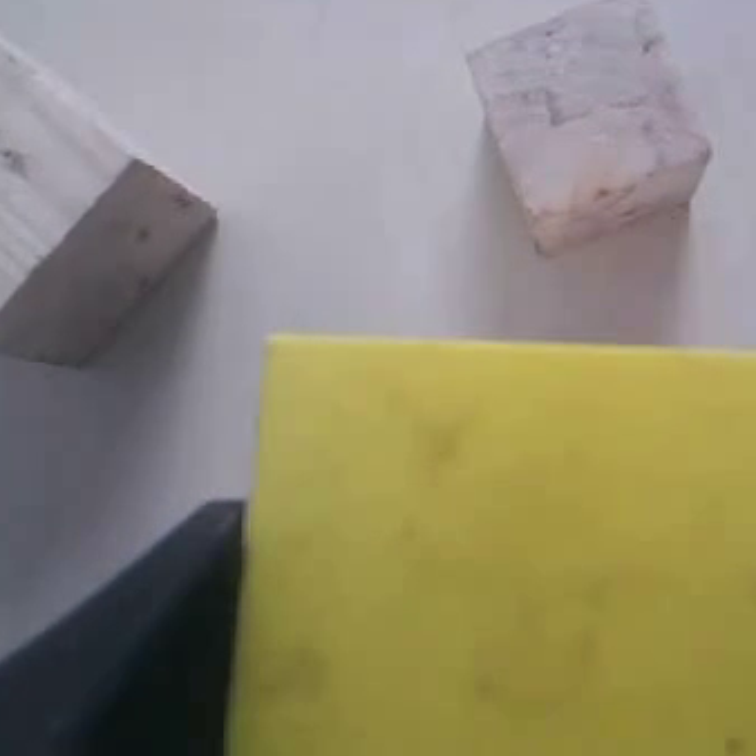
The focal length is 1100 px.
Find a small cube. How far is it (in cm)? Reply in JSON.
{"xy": [593, 126], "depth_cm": 22.1}
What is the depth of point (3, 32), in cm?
27.3
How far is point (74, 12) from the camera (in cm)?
27.3
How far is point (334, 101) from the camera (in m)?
0.266
